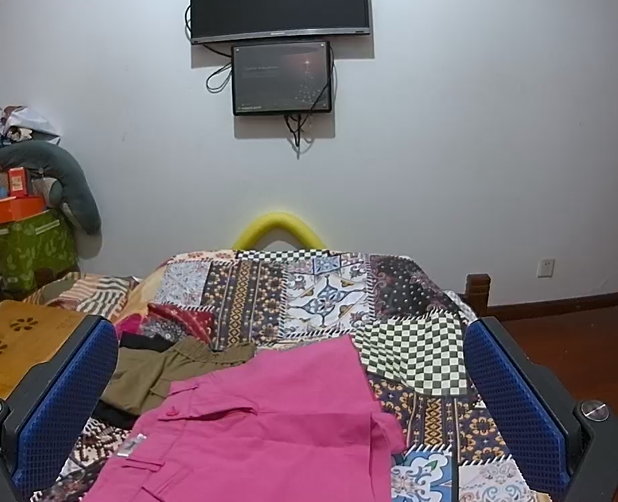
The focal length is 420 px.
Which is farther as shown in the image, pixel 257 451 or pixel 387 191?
pixel 387 191

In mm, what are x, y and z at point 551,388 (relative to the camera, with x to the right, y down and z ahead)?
(57, 34, 83)

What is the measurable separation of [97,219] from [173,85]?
70.9 centimetres

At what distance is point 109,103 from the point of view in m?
1.622

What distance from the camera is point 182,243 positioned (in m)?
1.804

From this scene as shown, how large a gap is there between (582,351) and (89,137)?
7.926ft

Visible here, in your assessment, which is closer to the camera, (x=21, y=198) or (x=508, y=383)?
(x=508, y=383)

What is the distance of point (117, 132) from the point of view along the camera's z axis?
1.661m

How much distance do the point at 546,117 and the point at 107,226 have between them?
207.3 cm

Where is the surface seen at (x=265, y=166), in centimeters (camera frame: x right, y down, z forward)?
(-18.0, -34.8, 168.1)

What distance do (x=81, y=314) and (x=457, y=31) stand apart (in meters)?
1.698

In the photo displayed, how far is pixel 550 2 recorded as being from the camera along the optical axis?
1.387 metres

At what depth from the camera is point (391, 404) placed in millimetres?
574

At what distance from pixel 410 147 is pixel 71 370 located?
1.679 metres

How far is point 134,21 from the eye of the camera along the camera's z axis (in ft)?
4.942

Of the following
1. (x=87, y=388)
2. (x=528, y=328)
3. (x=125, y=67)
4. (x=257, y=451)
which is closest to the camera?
(x=87, y=388)

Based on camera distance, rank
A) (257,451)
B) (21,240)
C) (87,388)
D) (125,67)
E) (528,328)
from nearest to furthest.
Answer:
(87,388), (257,451), (21,240), (125,67), (528,328)

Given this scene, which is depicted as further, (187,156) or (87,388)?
(187,156)

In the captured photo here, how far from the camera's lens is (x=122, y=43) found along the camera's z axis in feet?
5.047

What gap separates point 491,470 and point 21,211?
1.753 m

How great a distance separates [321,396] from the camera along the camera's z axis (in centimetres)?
55.3

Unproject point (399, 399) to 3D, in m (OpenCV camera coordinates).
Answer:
(0.137, 0.226, 0.591)

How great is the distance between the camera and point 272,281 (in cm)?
98.3
